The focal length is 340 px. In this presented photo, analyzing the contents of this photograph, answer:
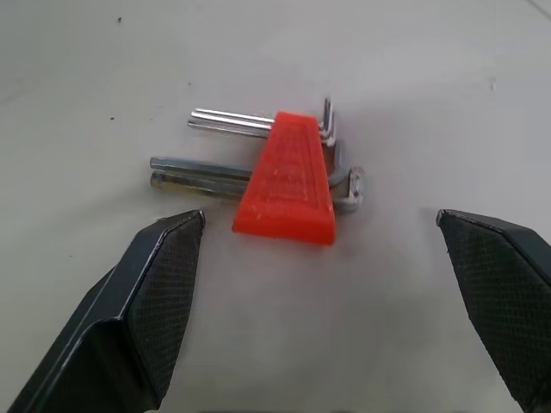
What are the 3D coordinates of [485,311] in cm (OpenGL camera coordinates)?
(5.0, -2.4, -7.8)

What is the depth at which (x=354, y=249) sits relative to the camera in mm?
106

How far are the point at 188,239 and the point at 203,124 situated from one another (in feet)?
0.17

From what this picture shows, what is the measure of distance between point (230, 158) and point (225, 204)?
0.02 meters

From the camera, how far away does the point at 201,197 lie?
111mm

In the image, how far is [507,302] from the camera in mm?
71

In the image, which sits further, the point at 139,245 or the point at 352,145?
the point at 352,145

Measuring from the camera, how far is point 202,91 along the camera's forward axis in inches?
5.13

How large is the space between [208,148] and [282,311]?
61mm

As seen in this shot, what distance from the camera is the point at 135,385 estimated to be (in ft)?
0.21

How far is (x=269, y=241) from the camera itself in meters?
0.11

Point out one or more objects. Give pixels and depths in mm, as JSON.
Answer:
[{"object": "hex key holder", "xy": [288, 178], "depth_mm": 100}]

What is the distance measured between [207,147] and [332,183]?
45 millimetres

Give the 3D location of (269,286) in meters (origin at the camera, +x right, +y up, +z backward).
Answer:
(-0.001, -0.023, -0.099)

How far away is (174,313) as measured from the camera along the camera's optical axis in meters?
0.07

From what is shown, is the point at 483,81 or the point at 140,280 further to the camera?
the point at 483,81

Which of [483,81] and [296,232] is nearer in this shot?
[296,232]

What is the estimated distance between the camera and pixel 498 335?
0.07 metres
